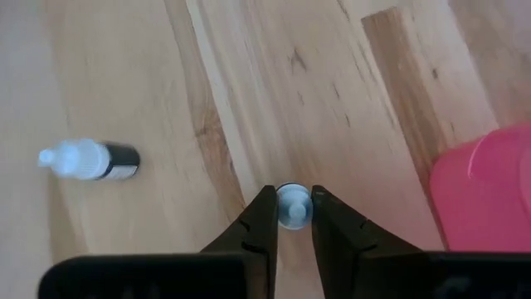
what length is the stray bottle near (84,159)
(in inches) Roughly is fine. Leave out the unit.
2
